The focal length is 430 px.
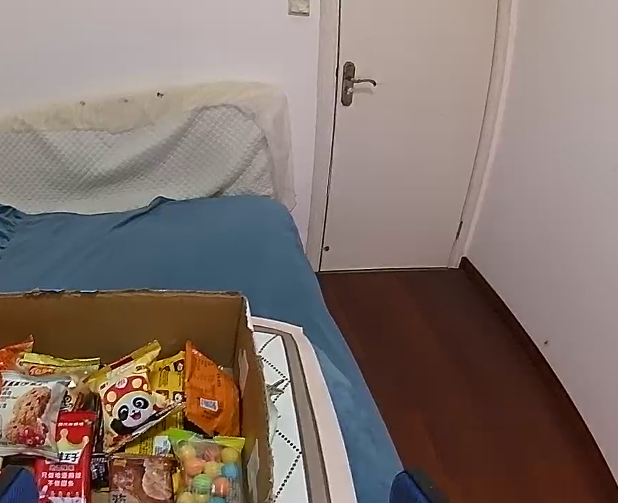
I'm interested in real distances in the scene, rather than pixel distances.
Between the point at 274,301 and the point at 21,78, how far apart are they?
1376 mm

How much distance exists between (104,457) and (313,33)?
194.3cm

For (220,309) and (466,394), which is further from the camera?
(466,394)

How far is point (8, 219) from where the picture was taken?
1478mm

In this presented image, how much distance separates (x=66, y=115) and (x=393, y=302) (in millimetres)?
1772

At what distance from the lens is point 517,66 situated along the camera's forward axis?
1.93 meters

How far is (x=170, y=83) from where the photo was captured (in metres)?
1.72

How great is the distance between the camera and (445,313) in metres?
2.21

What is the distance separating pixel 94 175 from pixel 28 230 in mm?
361

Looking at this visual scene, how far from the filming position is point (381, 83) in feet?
6.58

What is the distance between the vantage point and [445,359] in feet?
6.27

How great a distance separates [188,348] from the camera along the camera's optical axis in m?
0.46

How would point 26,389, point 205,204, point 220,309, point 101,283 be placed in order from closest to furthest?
1. point 26,389
2. point 220,309
3. point 101,283
4. point 205,204

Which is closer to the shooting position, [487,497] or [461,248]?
[487,497]

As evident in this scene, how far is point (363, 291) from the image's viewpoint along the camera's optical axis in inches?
89.70

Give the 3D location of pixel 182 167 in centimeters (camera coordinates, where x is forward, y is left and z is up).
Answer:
(182.8, 52.9, 38.0)

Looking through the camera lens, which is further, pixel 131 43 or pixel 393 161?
pixel 393 161

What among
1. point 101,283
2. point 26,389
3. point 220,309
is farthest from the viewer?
point 101,283

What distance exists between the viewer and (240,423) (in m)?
0.43

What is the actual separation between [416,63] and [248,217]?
1150 millimetres

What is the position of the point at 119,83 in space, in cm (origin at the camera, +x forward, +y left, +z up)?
(162.5, 73.7, 74.9)

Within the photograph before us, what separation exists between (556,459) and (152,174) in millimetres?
2103

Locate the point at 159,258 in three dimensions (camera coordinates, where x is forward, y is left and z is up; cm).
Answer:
(148.0, 52.5, -1.6)
